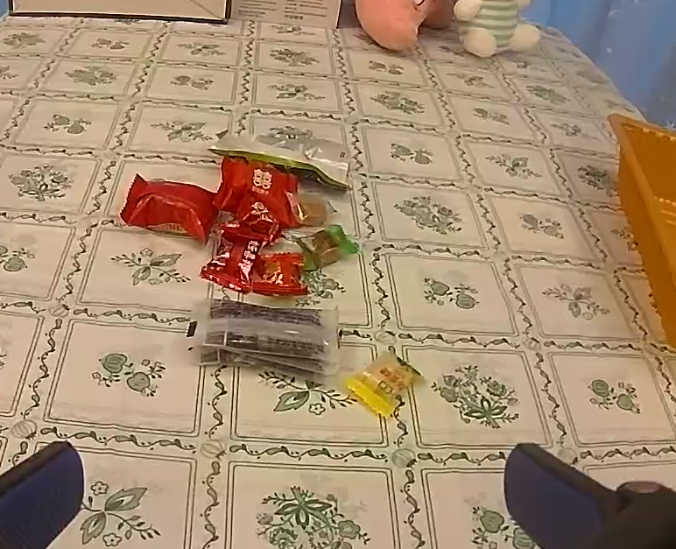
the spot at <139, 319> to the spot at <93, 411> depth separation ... 2.1 inches
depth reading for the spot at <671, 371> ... 16.7 inches
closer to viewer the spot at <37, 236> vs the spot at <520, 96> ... the spot at <37, 236>
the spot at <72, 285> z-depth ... 15.3 inches
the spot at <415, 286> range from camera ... 17.5 inches
